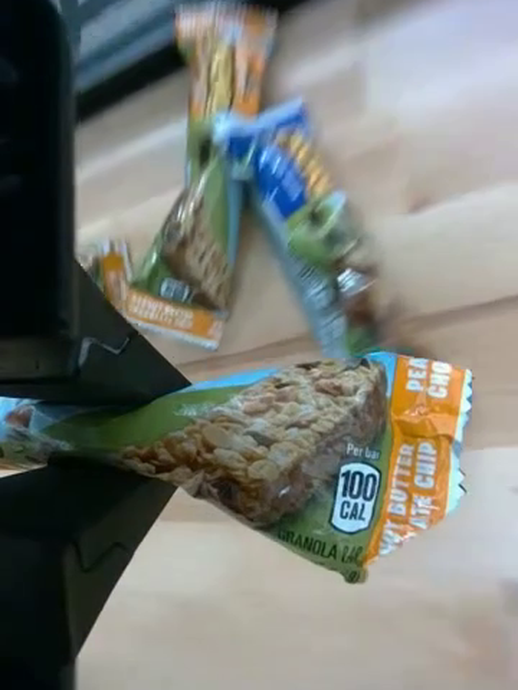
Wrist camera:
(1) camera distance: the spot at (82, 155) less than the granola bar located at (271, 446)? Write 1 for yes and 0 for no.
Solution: 0
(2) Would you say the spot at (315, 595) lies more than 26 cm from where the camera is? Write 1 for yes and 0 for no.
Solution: 0
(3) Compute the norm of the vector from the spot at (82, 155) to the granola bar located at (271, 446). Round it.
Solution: 23 cm
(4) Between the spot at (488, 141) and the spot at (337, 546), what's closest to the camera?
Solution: the spot at (337, 546)
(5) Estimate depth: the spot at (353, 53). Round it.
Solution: 19 cm
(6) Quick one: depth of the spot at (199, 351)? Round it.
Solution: 21 cm
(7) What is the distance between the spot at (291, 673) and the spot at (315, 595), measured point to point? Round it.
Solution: 3 cm
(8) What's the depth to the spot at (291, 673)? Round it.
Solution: 17 cm
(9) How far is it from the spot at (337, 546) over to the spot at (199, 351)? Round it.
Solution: 14 cm
